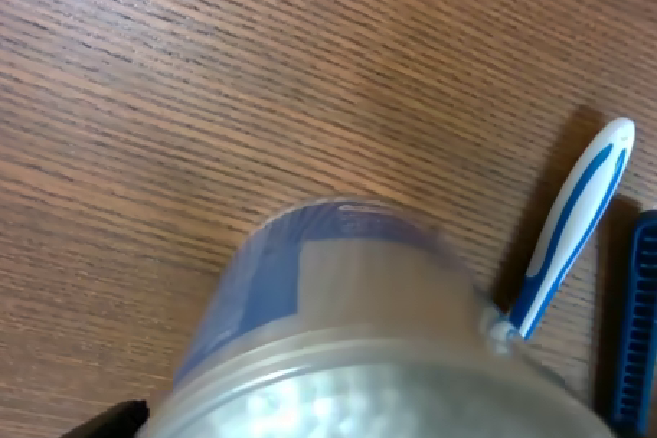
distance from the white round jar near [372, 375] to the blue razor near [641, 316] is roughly 0.122 m
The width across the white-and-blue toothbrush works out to 0.013 m.
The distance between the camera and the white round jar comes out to 0.060 m.
